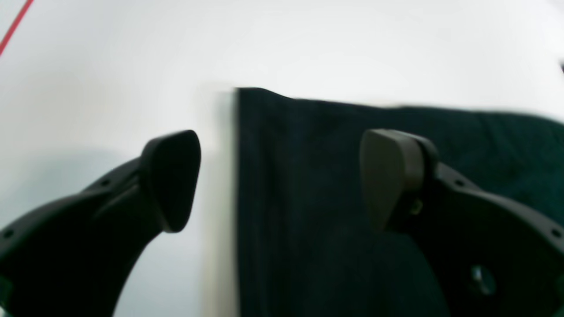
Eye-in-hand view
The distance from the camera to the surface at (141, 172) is 7.2 cm.
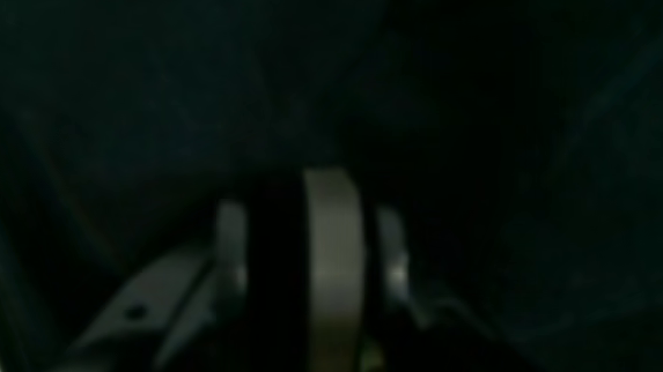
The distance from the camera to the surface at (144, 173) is 12.5 cm.
